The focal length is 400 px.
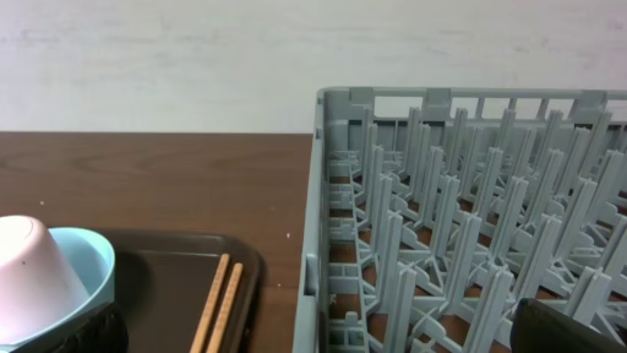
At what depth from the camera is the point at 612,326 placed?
0.284 m

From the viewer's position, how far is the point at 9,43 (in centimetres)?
56.6

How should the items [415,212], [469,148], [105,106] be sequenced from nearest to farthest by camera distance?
[415,212] → [469,148] → [105,106]

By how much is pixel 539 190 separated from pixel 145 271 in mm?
383

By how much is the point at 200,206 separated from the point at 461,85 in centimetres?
39.5

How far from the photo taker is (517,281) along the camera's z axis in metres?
0.308

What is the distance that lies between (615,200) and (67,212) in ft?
1.947

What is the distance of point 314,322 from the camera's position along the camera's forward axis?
0.581 ft

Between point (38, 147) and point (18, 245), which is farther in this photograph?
point (38, 147)

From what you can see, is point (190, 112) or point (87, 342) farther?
point (190, 112)

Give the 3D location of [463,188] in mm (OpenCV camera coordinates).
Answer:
(168, 13, 446)

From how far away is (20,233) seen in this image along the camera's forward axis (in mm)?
248

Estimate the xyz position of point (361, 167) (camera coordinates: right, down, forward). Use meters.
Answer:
(0.059, -0.011, 0.484)

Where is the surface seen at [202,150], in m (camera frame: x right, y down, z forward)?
(-0.158, -0.037, 0.568)

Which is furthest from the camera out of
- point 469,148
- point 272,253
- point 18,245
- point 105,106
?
point 105,106

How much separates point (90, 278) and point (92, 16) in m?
0.404

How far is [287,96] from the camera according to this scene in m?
0.588

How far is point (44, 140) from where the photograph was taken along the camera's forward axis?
0.597 metres

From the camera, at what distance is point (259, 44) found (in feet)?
1.821

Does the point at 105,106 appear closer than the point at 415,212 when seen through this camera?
No

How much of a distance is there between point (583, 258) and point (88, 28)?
648 millimetres

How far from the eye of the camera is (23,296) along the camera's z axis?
9.18 inches

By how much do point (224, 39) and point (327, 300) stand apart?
40.8 cm
